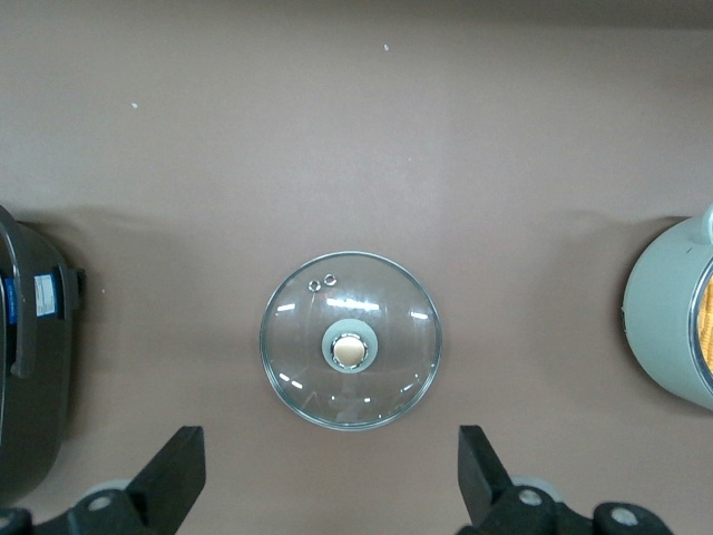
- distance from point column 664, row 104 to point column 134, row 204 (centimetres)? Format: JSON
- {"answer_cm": 71.0}
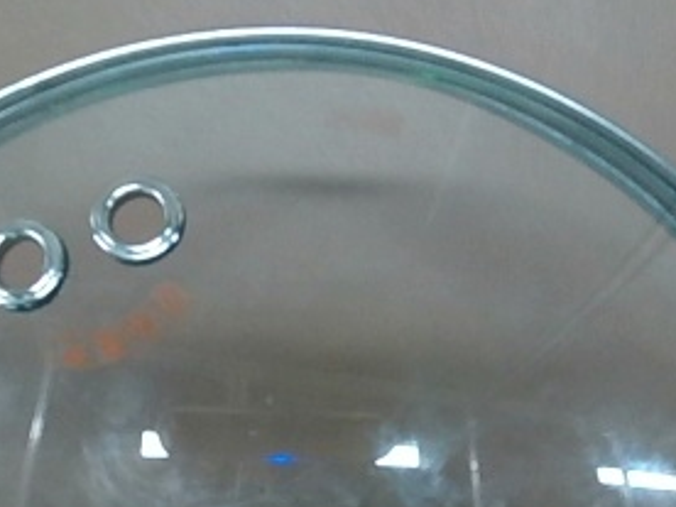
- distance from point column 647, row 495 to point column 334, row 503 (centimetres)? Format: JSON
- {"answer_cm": 8.3}
